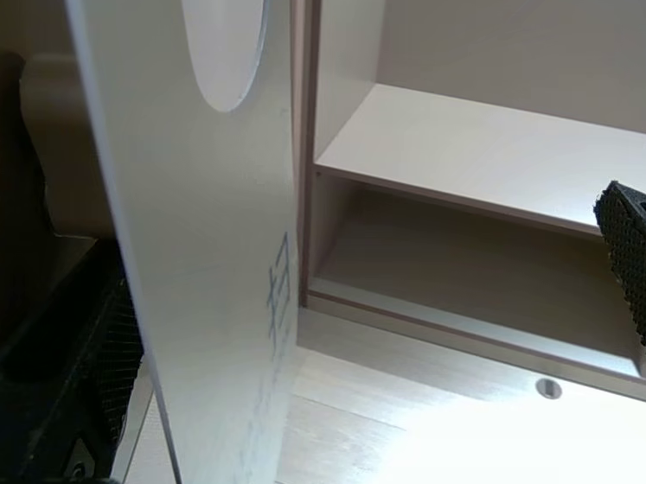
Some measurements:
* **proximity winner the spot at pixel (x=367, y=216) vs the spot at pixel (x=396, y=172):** the spot at pixel (x=396, y=172)
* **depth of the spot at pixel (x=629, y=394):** 116 cm
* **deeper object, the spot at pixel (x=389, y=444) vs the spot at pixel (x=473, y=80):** the spot at pixel (x=473, y=80)
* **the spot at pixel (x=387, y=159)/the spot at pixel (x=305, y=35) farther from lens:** the spot at pixel (x=387, y=159)
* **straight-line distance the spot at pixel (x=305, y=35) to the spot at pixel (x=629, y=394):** 98 cm
